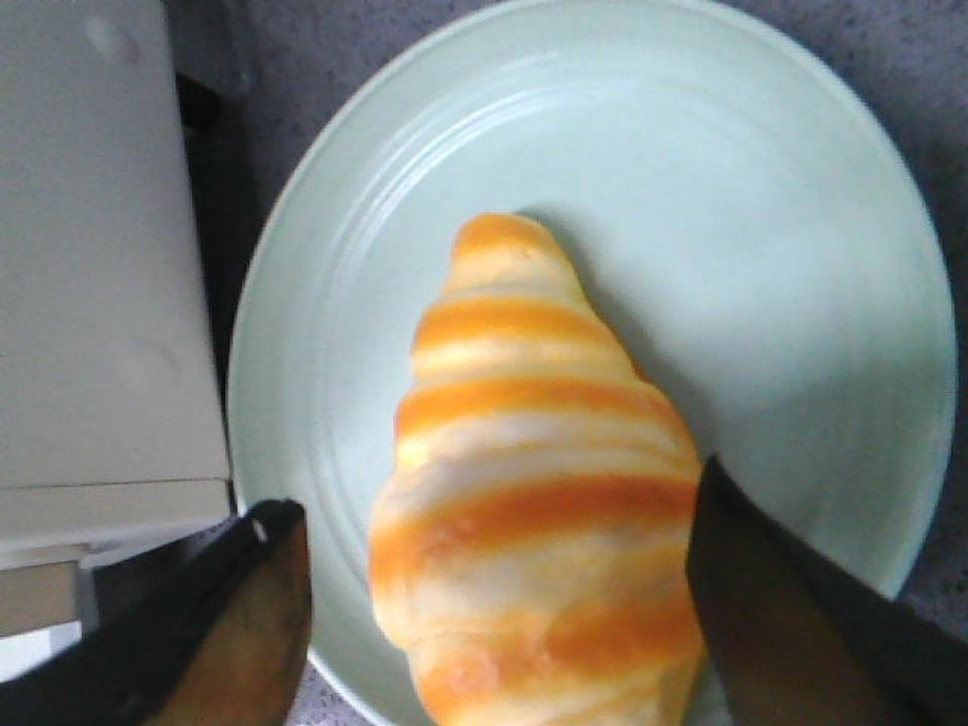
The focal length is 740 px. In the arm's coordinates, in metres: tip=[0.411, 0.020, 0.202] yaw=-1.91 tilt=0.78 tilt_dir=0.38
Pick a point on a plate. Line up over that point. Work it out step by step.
Plate: at (711, 198)
Going straight down, the gripper lands at: (567, 541)
Error right in the image ≈ 0.015 m
Error up in the image ≈ 0.081 m
Image right, in the arm's axes = (cos(yaw), sin(yaw)) = (cos(-1.91), sin(-1.91)) = (-0.333, -0.943)
Image up, in the arm's axes = (-sin(yaw), cos(yaw)) = (0.943, -0.333)
Move = error right * image right + error up * image up = 0.015 * (-0.333, -0.943) + 0.081 * (0.943, -0.333) = (0.071, -0.041) m
Goal = tip + move = (0.411, 0.020) + (0.071, -0.041) = (0.482, -0.021) m
Distance to move = sqrt(0.071^2 + (-0.041)^2) = 0.082 m
Lined up to begin with (within 0.02 m)? 0.082 >= 0.02, so no
